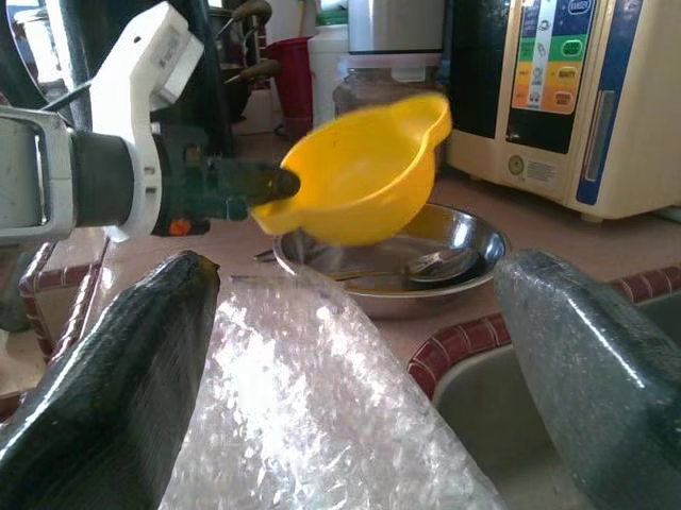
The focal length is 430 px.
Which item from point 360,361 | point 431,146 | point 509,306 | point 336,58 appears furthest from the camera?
point 336,58

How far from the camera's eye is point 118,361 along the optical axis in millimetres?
60

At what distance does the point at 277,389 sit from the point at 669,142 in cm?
36.4

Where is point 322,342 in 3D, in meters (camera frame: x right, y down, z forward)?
(-0.007, 0.039, 0.175)

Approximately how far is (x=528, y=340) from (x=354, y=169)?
27.1 cm

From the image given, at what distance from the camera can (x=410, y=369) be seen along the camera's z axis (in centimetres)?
23.2

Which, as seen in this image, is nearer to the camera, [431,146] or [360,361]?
[360,361]

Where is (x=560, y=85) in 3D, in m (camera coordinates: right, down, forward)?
(0.184, -0.137, 0.355)

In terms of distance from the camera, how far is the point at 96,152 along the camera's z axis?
0.20 metres

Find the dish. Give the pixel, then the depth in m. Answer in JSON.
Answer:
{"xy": [467, 239], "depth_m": 0.324}

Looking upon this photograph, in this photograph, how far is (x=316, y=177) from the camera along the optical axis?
33.3cm

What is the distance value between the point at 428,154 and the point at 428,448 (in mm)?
184

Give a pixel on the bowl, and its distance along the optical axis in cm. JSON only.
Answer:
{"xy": [356, 171], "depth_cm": 34.1}

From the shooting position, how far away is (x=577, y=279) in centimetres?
7.5

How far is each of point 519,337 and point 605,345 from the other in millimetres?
25

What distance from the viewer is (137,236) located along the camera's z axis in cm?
22.1

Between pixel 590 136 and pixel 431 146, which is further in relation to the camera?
pixel 590 136

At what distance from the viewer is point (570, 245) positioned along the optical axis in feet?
1.17

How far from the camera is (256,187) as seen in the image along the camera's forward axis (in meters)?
0.25

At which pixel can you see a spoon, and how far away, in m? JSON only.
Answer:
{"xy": [426, 266], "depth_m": 0.304}
